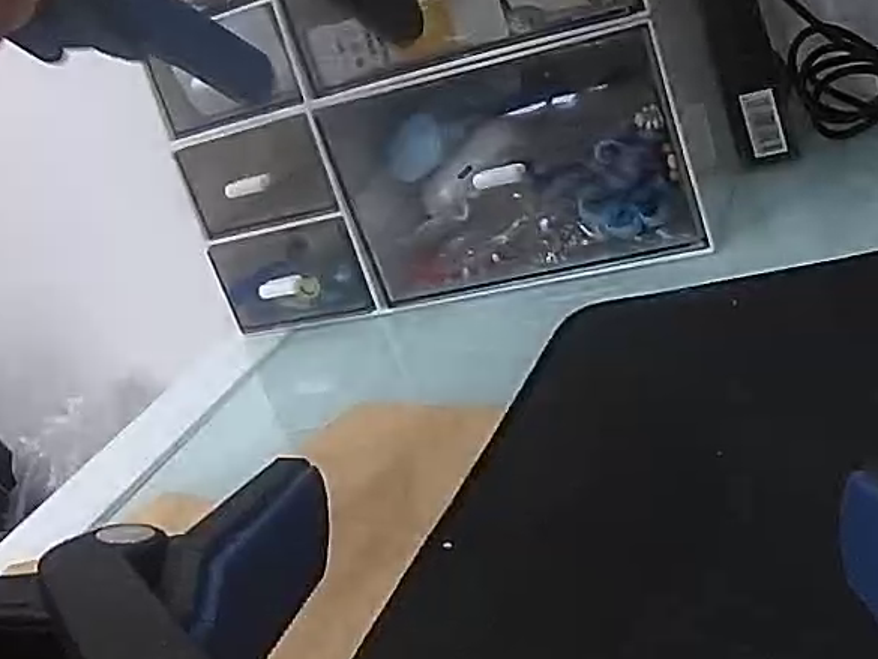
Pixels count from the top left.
Q1. Test: the drawer near column 261, row 173 width greater than 2 cm? Write 1 for yes and 0 for no.
A1. 1

